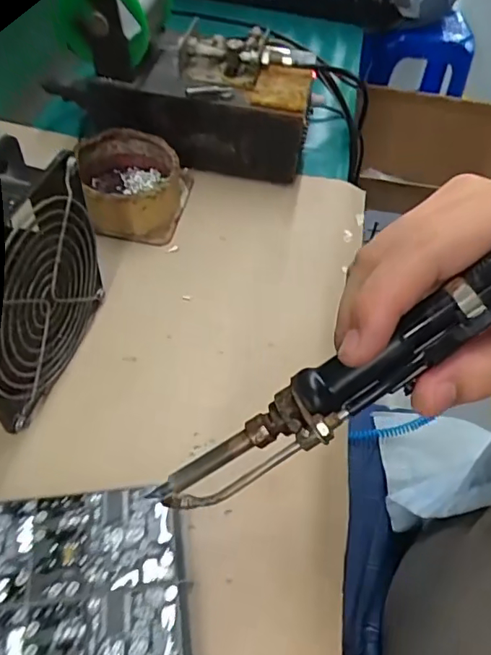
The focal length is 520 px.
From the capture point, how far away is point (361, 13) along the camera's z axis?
70.4 cm

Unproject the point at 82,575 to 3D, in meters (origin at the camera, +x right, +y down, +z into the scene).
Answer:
(-0.073, 0.111, 0.235)

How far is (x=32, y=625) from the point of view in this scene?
0.22m

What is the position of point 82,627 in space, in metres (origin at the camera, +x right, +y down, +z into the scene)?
(-0.069, 0.128, 0.223)

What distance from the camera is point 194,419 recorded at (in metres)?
0.32

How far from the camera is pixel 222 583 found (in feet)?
0.86

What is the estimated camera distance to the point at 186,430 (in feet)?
1.03

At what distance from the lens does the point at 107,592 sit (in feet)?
0.76

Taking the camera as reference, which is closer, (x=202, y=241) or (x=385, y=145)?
(x=202, y=241)

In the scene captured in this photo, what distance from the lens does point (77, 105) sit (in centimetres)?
46.4

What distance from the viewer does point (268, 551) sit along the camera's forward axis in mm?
274

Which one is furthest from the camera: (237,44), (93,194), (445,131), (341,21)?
(445,131)

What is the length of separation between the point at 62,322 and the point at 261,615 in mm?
194

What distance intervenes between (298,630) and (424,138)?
4.857ft

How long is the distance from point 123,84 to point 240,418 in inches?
11.35

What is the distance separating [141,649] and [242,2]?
75.7 centimetres

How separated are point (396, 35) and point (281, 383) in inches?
55.70

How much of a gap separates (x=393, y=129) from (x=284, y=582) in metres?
1.43

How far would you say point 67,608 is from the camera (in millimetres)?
226

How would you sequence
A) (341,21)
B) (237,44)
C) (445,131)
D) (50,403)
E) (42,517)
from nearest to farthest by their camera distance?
(42,517)
(50,403)
(237,44)
(341,21)
(445,131)

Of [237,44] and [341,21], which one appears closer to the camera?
[237,44]

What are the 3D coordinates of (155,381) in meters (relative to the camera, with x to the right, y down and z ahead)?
(-0.057, 0.034, 0.334)

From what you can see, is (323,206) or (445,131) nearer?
(323,206)
